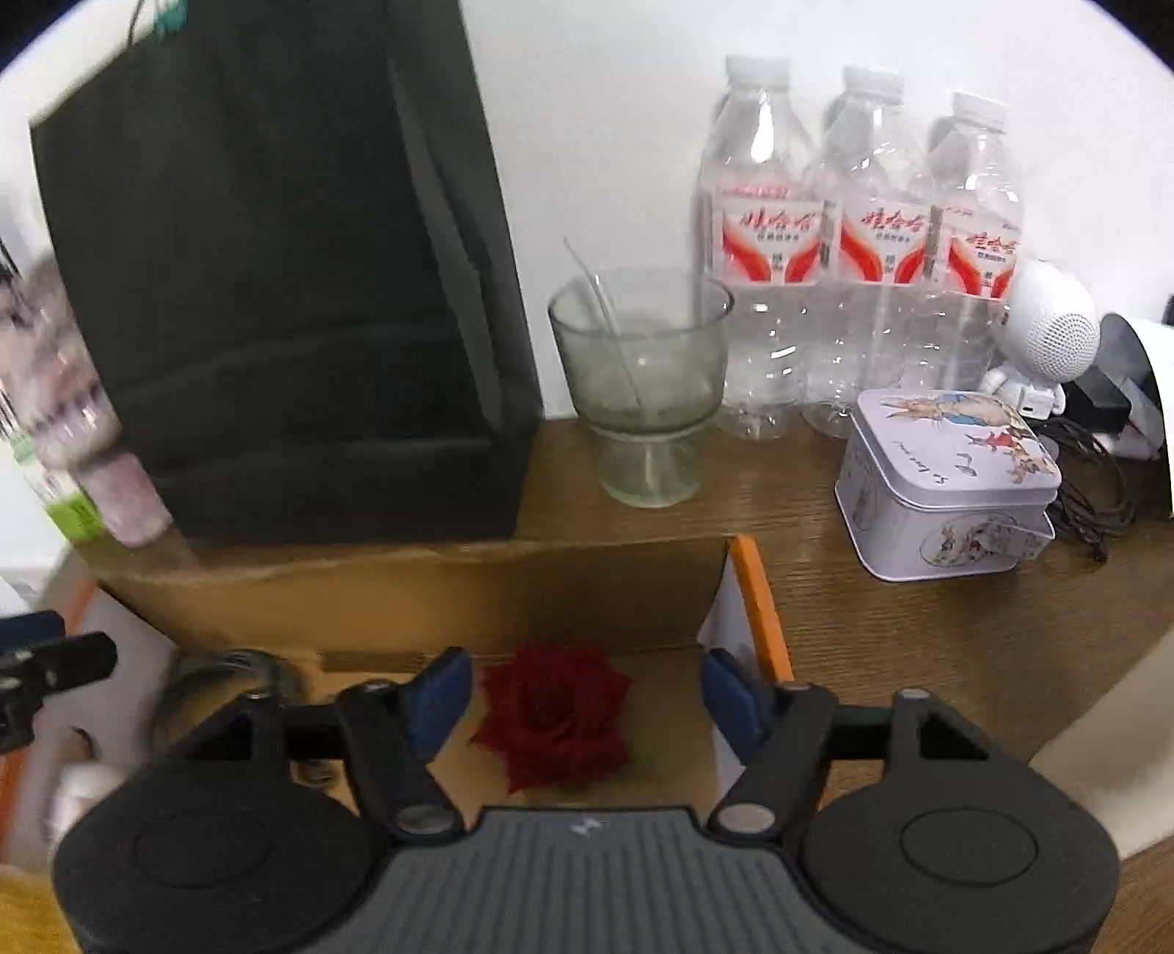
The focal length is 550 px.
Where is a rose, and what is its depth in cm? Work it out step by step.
Pixel: (553, 716)
Edges: (484, 717), (621, 719)
Size in the image = √((621 − 484)² + (719 − 717)²) = 137 px
True size ≈ 4.9 cm
Distance = focal length × true size ÷ size in the image = 550 × 4.9 ÷ 137 = 19.7 cm
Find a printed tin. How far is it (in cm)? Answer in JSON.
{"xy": [946, 484], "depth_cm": 19.5}
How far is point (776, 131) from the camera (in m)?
0.21
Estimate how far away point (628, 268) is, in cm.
27.4
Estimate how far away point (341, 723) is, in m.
0.08
